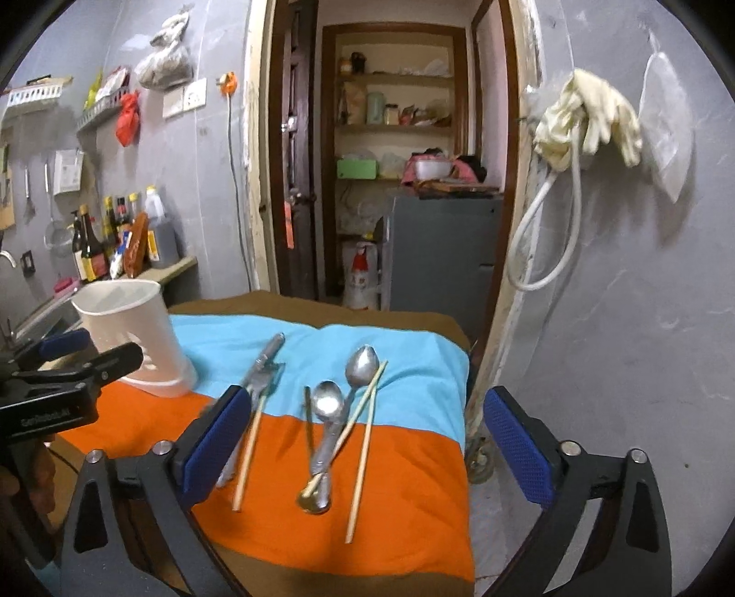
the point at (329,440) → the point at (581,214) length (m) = 0.698
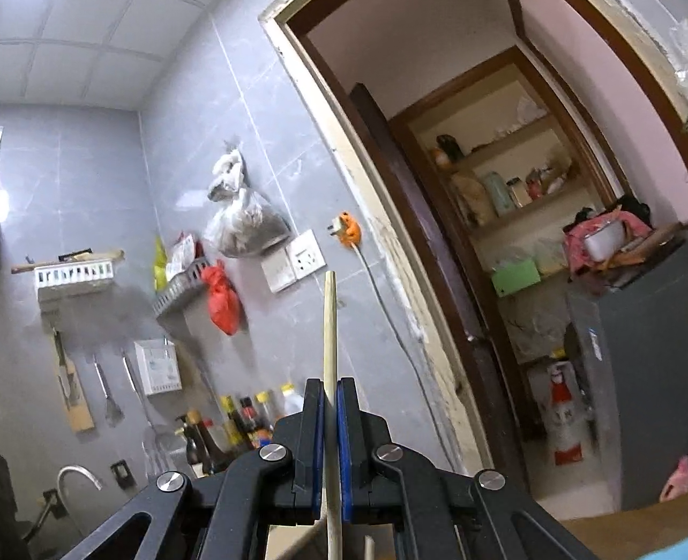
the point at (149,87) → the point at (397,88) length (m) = 1.403
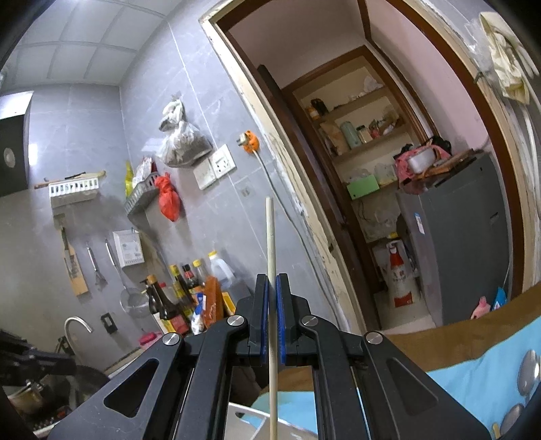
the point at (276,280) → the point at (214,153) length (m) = 0.614
